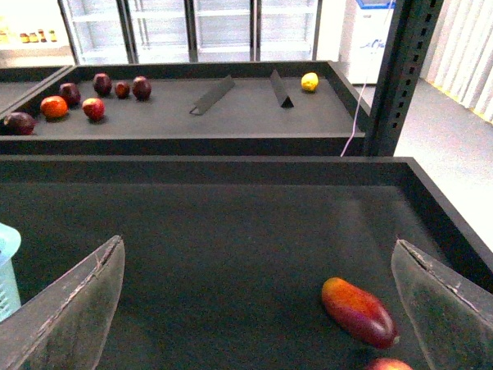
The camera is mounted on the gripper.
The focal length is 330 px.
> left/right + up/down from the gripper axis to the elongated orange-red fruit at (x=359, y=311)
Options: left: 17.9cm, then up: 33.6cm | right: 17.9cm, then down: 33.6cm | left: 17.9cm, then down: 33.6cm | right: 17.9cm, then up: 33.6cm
right: 17.9cm, then down: 33.6cm
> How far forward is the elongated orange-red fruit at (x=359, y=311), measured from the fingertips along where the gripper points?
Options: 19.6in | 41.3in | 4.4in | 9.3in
9.3in
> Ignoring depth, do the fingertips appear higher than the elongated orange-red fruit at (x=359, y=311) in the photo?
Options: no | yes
yes
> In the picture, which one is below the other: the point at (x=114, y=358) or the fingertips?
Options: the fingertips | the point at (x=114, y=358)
the point at (x=114, y=358)
